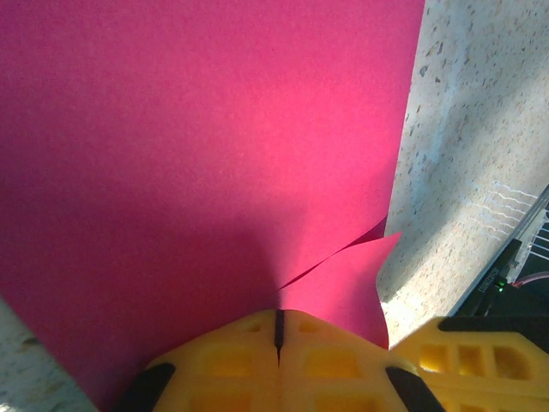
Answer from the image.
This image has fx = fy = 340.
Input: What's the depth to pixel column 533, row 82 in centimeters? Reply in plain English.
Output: 19.3 cm.
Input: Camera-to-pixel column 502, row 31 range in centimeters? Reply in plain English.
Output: Its depth is about 13.0 cm.
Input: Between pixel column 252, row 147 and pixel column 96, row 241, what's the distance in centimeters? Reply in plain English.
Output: About 3.2 cm, straight-line.
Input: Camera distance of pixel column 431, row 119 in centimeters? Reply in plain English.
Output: Around 11.7 cm.
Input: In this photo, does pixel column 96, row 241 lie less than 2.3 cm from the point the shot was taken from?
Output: Nope.
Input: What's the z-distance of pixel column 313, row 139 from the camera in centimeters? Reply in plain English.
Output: I'd estimate 7.6 cm.
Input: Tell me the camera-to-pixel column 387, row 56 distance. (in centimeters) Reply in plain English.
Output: Estimated at 8.3 cm.
